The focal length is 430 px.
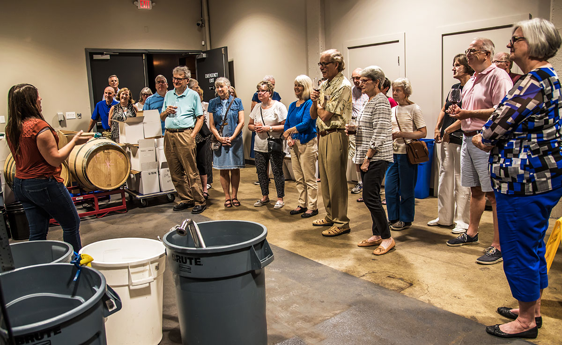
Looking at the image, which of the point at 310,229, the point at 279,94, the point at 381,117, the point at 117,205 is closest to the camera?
the point at 381,117

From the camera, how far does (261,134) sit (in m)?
5.46

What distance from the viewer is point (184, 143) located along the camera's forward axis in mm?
5535

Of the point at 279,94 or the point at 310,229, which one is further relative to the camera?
the point at 279,94

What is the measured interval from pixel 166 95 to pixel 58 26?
4.60m

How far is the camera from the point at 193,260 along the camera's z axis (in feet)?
6.79

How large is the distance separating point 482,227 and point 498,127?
253 cm

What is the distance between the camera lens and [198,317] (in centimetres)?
215

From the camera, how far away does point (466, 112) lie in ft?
10.7

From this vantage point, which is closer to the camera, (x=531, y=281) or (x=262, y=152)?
(x=531, y=281)

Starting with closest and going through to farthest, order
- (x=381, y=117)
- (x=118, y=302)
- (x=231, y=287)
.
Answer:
(x=118, y=302)
(x=231, y=287)
(x=381, y=117)

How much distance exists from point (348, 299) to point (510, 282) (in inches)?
41.8

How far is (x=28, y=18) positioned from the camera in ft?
27.2

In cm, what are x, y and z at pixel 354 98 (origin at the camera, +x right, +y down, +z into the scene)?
(106, -108, 625)

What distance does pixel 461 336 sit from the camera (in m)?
2.52

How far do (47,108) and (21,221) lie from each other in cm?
441

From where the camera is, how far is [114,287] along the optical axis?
2.34m

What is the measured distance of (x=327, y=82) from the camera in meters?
4.24

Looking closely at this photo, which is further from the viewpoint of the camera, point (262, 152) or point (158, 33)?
point (158, 33)

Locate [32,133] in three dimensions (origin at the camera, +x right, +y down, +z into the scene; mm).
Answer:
(-1651, -261, 2863)

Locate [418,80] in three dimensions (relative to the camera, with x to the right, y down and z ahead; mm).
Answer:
(1932, -1286, 6035)

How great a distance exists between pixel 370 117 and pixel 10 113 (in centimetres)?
274

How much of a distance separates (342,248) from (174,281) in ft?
7.12
